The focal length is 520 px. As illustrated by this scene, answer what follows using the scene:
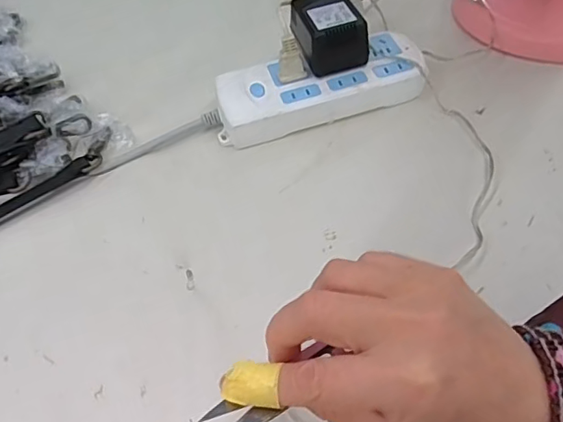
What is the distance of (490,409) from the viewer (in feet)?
0.640

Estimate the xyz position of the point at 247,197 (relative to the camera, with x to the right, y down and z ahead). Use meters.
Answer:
(-0.028, -0.011, 0.417)

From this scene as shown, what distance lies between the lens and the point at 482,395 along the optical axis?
19.3 centimetres

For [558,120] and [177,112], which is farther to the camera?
[177,112]

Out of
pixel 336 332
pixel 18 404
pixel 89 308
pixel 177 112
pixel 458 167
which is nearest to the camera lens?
pixel 336 332

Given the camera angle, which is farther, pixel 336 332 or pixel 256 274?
pixel 256 274

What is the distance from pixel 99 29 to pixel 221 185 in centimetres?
28.8

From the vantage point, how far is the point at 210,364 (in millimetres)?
335

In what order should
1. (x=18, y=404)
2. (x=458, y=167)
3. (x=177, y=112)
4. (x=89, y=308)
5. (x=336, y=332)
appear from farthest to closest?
1. (x=177, y=112)
2. (x=458, y=167)
3. (x=89, y=308)
4. (x=18, y=404)
5. (x=336, y=332)

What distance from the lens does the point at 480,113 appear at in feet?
1.456

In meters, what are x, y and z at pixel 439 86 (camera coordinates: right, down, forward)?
(0.138, -0.109, 0.455)

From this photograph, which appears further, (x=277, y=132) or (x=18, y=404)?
(x=277, y=132)

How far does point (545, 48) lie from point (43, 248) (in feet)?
1.528

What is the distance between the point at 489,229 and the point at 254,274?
0.171 m

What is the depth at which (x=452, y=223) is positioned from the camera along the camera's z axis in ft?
1.239

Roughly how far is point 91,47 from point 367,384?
1.655 ft

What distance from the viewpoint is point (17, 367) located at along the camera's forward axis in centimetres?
34.7

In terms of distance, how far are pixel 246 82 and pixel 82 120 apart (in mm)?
147

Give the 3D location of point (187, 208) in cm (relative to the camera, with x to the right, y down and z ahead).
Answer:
(-7.4, -0.2, 41.2)

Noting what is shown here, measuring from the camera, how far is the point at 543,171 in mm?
397

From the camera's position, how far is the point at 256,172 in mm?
432

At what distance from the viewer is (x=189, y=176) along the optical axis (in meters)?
0.431

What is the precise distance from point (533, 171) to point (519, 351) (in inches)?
8.75
